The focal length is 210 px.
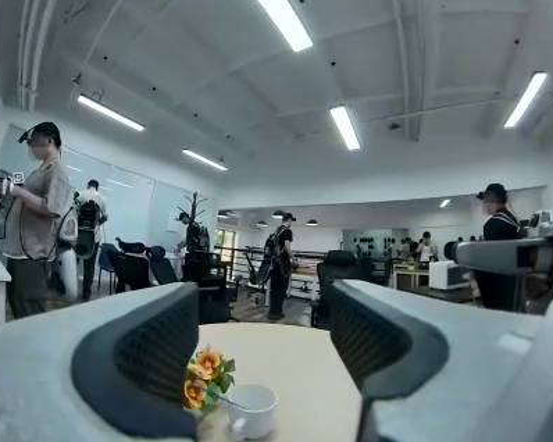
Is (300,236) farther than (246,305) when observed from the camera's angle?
Yes

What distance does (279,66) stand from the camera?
261.6cm

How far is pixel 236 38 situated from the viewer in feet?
6.99

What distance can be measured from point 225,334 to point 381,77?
143.49 inches

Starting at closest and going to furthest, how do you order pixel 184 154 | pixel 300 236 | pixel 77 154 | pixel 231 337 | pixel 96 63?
pixel 231 337 → pixel 96 63 → pixel 77 154 → pixel 184 154 → pixel 300 236

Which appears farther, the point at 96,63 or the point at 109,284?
the point at 109,284

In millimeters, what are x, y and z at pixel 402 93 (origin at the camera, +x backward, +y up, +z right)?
(-2792, 2031, 2129)

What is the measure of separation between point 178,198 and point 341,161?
407.6 cm

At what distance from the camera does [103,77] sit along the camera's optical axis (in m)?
2.34

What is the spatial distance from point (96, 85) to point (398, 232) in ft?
24.77

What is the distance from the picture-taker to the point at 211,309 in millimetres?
2069

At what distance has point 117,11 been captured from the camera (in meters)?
1.46

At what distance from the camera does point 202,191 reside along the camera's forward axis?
18.184ft

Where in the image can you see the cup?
(249, 410)

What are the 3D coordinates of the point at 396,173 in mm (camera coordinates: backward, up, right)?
(-4101, 961, 2597)

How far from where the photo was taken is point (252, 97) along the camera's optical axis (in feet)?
11.15

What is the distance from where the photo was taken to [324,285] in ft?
7.56

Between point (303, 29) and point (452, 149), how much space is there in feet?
13.74
